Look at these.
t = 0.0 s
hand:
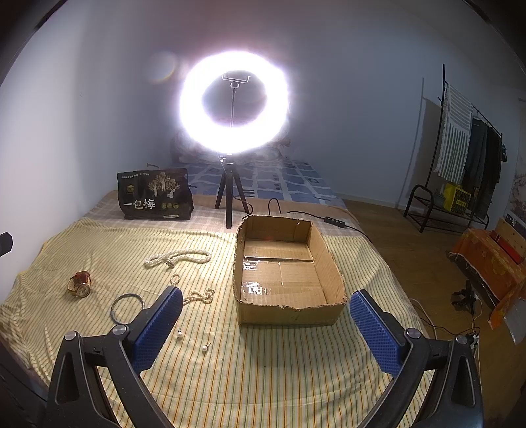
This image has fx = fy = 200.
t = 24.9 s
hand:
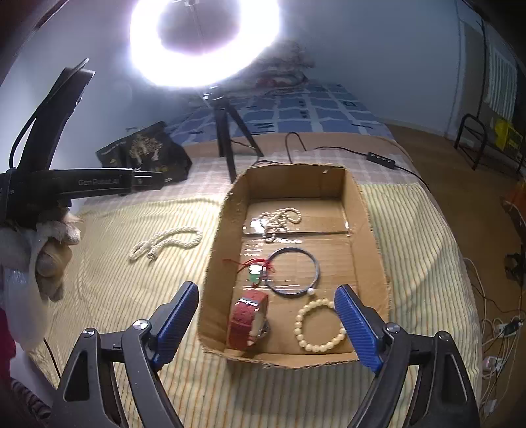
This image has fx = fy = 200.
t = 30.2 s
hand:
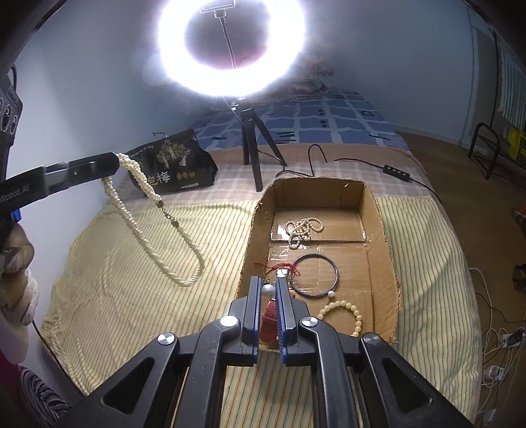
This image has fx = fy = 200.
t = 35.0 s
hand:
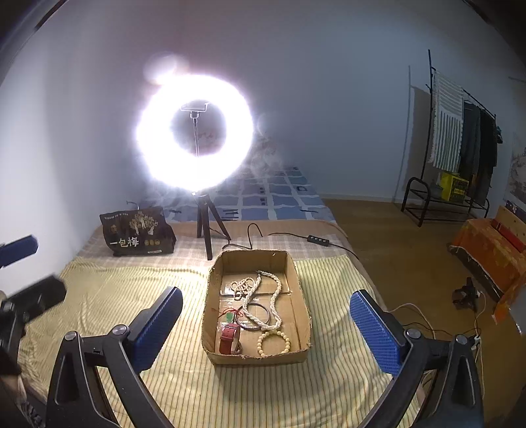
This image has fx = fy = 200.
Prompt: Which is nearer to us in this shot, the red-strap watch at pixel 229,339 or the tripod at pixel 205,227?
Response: The red-strap watch, it seems.

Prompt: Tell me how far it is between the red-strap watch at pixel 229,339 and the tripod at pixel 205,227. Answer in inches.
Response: Estimated: 13.5 inches.

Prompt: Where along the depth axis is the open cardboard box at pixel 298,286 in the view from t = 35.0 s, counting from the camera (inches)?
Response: Close to 15.3 inches.

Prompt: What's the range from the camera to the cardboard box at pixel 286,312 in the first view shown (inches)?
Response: About 10.3 inches from the camera.

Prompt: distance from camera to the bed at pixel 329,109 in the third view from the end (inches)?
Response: Close to 28.2 inches.

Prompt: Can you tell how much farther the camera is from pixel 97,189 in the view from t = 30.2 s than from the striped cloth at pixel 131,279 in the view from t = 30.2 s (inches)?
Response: 7.2 inches farther.

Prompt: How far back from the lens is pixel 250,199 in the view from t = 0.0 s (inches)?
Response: Close to 28.9 inches.

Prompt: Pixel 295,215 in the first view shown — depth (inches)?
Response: About 25.9 inches.

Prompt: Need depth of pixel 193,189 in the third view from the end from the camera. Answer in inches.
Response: Approximately 16.0 inches.

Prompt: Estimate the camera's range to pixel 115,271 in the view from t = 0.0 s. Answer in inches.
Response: The depth is 13.4 inches.

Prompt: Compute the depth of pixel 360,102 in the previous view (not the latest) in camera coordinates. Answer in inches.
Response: Estimated at 36.2 inches.

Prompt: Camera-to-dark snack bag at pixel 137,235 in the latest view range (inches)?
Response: That's 20.7 inches.

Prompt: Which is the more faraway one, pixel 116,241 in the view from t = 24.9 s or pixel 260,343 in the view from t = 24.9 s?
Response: pixel 116,241 in the view from t = 24.9 s

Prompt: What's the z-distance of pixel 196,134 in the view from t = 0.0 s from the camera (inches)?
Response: I'd say 18.4 inches.

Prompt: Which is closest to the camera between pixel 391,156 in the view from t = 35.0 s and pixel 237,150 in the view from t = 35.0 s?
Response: Pixel 237,150 in the view from t = 35.0 s is nearer the lens.

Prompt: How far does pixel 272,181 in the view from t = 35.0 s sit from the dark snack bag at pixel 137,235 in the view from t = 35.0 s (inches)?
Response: Estimated: 35.9 inches.

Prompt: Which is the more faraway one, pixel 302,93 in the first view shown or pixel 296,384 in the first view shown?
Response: Pixel 302,93 in the first view shown is the more distant one.

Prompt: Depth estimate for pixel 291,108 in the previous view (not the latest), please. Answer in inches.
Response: The depth is 35.0 inches.

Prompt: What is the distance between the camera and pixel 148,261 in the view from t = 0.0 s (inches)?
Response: The camera is 14.9 inches from pixel 148,261 in the view from t = 0.0 s.

